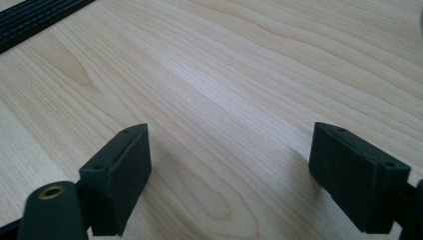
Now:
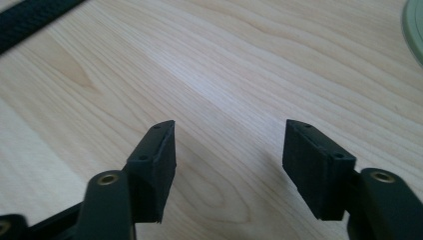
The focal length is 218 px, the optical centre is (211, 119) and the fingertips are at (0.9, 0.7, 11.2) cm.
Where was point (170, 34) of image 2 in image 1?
[176, 35]
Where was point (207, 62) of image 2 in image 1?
[213, 63]
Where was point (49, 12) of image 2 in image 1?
[55, 12]
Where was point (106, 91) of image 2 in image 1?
[106, 90]
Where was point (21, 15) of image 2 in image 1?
[27, 15]
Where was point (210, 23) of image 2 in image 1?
[217, 24]
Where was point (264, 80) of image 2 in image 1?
[275, 82]
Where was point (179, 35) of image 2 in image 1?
[185, 36]
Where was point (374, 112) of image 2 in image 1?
[397, 118]
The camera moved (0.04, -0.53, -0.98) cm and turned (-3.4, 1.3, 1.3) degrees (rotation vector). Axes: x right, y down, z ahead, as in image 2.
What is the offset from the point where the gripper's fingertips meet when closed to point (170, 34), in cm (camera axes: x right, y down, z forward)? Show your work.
In image 1: (176, 35)
Lens distortion: small
Without the rotation = (176, 35) rotated by (3.4, -1.3, -1.3) degrees = (168, 20)
Parallax in y = 20 - 34 = -14 px
Pixels from centre = 20 - 119 = -99 px
Depth = (focal length × move down - pixels from centre × move ahead) / parallax = (218 × (-0.53) - (-99) × (-0.98)) / (-14) = (-115.54 - 97.02) / (-14) = -212.56 / (-14) = 15.2 cm
Right of the camera = (x - centre x) × depth / focal length = (170 - 211) × 15.2 / 218 = -2.9 cm
Down from the camera = (y - centre y) × depth / focal length = (34 - 119) × 15.2 / 218 = -5.9 cm
Offset = (right, down, depth) - fingertips = (-2.9, -5.9, 15.2) - (0.9, 0.7, 11.2) = (-3.8, -6.6, 4.0) cm
Between the fingers? no
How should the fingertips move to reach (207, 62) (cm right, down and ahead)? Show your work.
In image 1: (213, 63)
Lens distortion: small
Without the rotation = (213, 63) rotated by (3.4, -1.3, -1.3) degrees = (207, 49)
Parallax in y = 49 - 62 = -13 px
Pixels from centre = 49 - 119 = -70 px
Depth = (focal length × move down - pixels from centre × move ahead) / parallax = (218 × (-0.53) - (-70) × (-0.98)) / (-13) = (-115.54 - 68.6) / (-13) = -184.14 / (-13) = 14.2 cm
Right of the camera = (x - centre x) × depth / focal length = (207 - 211) × 14.2 / 218 = -0.3 cm
Down from the camera = (y - centre y) × depth / focal length = (62 - 119) × 14.2 / 218 = -3.7 cm
Offset = (right, down, depth) - fingertips = (-0.3, -3.7, 14.2) - (0.9, 0.7, 11.2) = (-1.2, -4.4, 3.0) cm
Between the fingers? no
